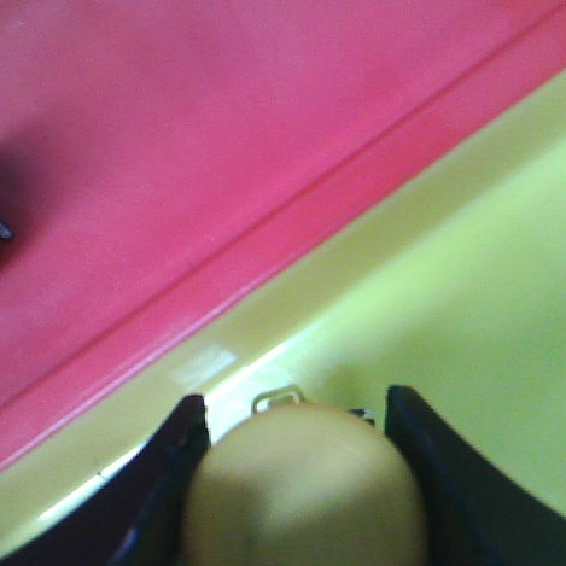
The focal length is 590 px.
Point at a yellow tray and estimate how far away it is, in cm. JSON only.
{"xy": [538, 302], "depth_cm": 17.2}
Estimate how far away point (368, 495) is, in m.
0.090
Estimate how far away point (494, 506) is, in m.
0.075
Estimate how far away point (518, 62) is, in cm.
16.6
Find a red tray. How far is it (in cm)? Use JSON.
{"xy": [151, 156], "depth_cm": 20.1}
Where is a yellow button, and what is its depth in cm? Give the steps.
Location: (304, 488)
Edge pixels: (192, 482), (415, 482)
Span in the image = 415 - 192 = 223 px
True span: about 3.5 cm
Distance = focal length * true span / span in the image = 590 * 3.5 / 223 = 9.3 cm
